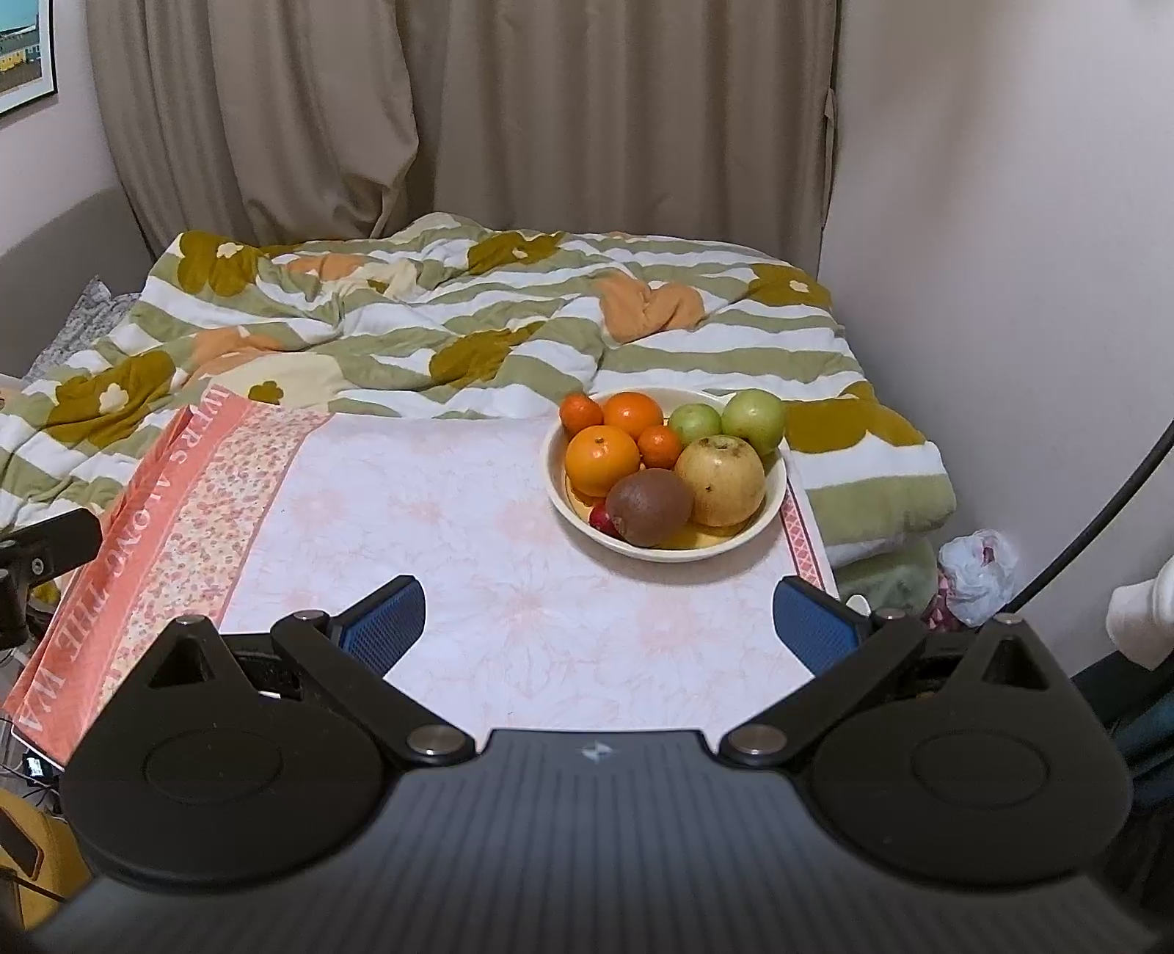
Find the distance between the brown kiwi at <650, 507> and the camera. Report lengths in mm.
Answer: The depth is 374 mm.
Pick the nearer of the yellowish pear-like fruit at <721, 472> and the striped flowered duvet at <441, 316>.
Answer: Should be the yellowish pear-like fruit.
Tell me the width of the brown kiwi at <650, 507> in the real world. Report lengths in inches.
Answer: It's about 2.3 in across.
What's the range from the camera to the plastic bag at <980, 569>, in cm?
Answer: About 68.6 cm from the camera.
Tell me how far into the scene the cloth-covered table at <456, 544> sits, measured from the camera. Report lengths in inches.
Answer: Its depth is about 16.4 in.
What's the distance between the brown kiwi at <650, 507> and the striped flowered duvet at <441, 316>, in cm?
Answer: That's roughly 81.5 cm.
